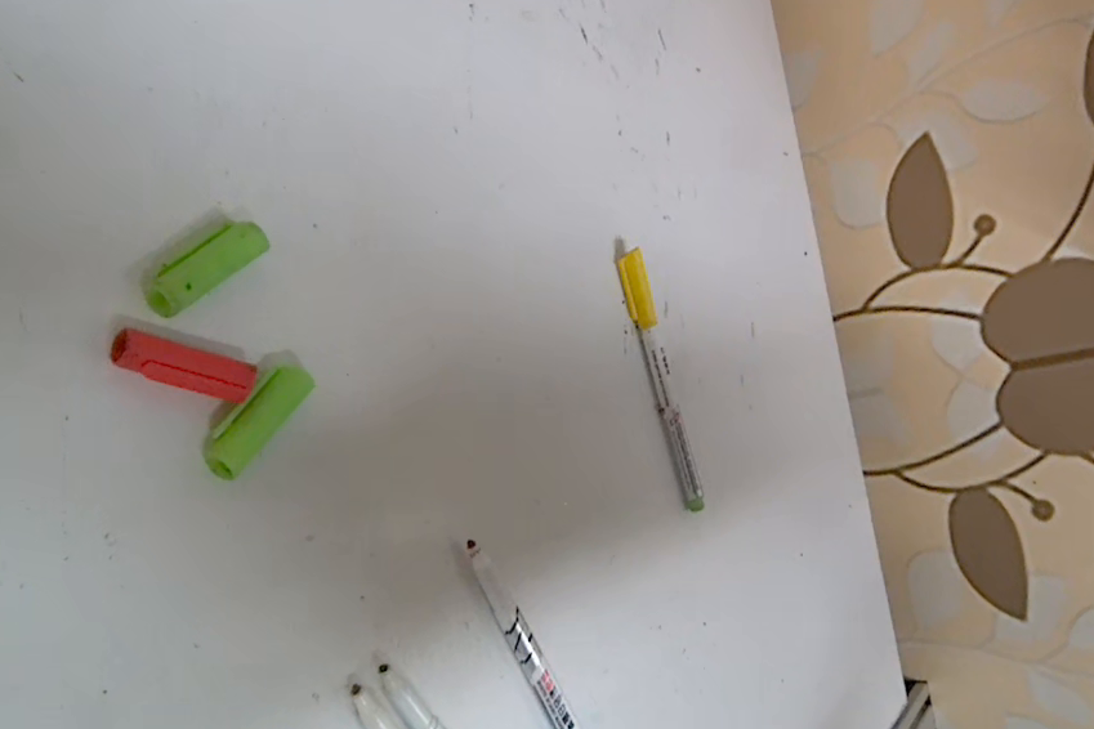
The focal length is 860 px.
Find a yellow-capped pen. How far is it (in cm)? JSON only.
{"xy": [626, 264], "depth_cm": 46.1}
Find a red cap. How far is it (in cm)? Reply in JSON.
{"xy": [179, 367], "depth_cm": 25.1}
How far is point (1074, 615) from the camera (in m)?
0.697
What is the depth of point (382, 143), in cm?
34.1
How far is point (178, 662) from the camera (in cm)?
24.3
